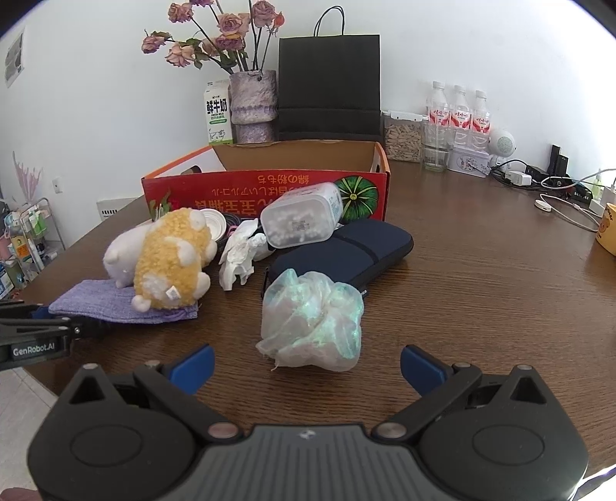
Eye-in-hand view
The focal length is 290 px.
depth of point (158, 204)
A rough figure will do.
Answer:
Depth: 36 cm.
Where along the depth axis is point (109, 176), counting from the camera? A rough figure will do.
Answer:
The camera is 99 cm from point (109, 176).
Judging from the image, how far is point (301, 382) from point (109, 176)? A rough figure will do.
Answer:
I'd say 130 cm.
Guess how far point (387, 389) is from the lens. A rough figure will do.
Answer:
It's roughly 17 cm from the lens.
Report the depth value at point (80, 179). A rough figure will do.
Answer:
It's 102 cm away.
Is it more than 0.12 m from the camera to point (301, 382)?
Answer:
Yes.
